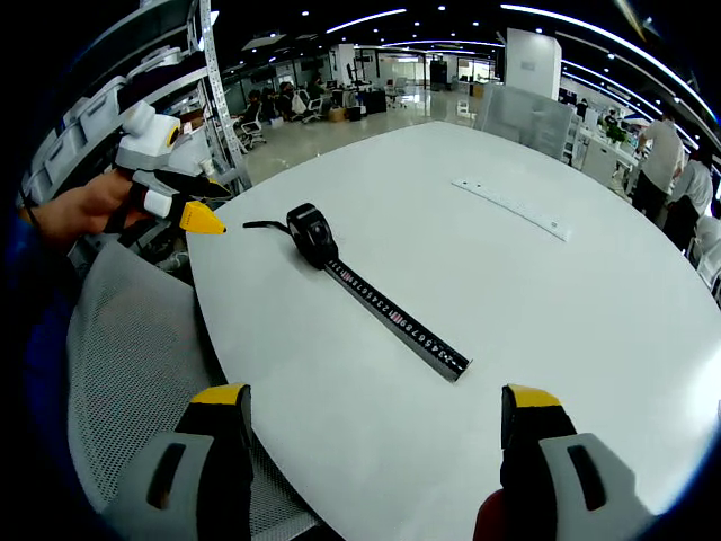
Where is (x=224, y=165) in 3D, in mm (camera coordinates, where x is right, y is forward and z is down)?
(-765, 993, -586)

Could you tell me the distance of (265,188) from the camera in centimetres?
58.5

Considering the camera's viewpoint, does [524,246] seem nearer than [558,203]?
Yes

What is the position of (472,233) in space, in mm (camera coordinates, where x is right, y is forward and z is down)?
(178, 383, -73)

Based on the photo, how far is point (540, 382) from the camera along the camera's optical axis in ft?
0.685

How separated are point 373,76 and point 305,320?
20.726 feet

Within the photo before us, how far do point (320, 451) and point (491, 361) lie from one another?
21.3 cm

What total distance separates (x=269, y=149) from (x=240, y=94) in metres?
2.429

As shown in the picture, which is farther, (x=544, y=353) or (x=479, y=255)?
(x=479, y=255)

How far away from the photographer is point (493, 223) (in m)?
0.398

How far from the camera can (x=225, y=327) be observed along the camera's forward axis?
301 mm

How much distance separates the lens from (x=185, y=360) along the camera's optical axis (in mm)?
244

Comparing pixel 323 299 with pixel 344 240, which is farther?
pixel 344 240

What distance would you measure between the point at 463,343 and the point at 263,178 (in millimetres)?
3062

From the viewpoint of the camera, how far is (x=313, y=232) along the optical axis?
324 millimetres

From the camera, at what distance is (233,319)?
0.310 m

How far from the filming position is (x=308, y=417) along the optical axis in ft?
0.714

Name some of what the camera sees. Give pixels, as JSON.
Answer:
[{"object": "mesh chair", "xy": [135, 371]}]
